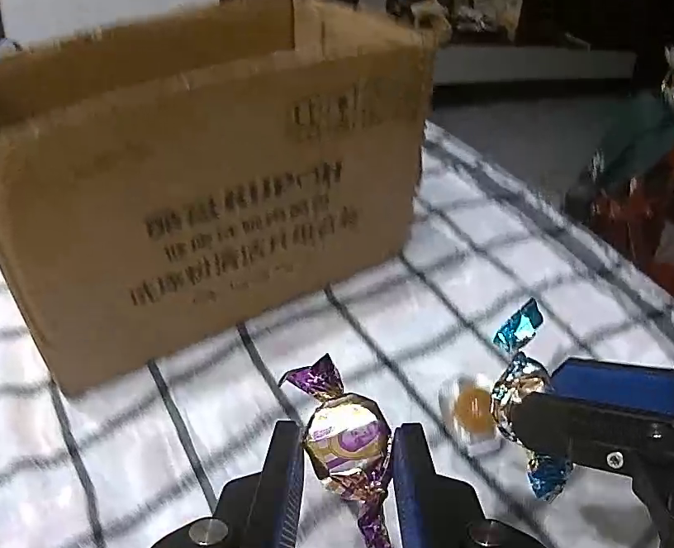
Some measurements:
Question: Along the viewing direction, how far away is the orange jelly cup? Reply in plain English. (Use "missing" if it's out of view.)
Answer: The camera sees the orange jelly cup at a depth of 24.0 cm.

Question: Give a pixel on a purple-wrapped candy, and its distance along the optical axis in cm. (Use "missing" if it's out of view.)
Answer: 344,442, 11.9 cm

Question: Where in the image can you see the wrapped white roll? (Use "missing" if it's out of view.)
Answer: missing

Question: Looking at this photo, what's the depth of the blue candy? Reply in plain English. (Use "missing" if it's out of view.)
Answer: The scene depth at the blue candy is 15.7 cm.

